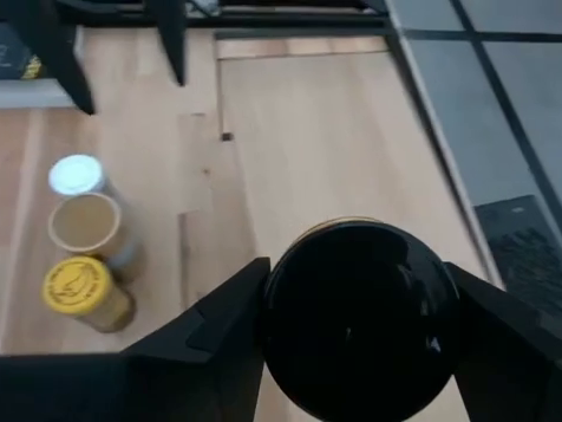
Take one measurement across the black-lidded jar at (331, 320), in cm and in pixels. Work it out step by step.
True span ≈ 4.2 cm
Edge pixels: (262, 320), (456, 320)
Apparent span = 456 - 262 = 194 px
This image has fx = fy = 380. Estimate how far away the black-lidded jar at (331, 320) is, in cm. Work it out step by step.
Depth = focal length · true span / apparent span = 380 · 4.2 / 194 = 8.2 cm
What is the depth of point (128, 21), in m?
0.584
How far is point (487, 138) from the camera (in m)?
1.639
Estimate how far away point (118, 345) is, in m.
0.400
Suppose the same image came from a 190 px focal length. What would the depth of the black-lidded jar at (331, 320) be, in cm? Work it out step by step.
Depth = focal length · true span / apparent span = 190 · 4.2 / 194 = 4.1 cm
